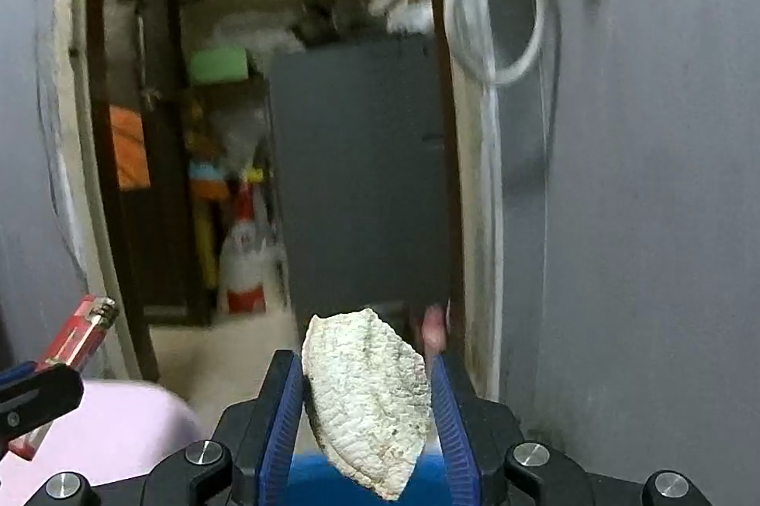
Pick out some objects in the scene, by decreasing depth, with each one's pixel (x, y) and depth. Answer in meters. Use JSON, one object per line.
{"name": "green box", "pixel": [226, 63], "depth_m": 1.780}
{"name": "white plastic jug", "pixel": [243, 260], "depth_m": 1.710}
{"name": "gray refrigerator", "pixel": [359, 141], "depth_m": 1.160}

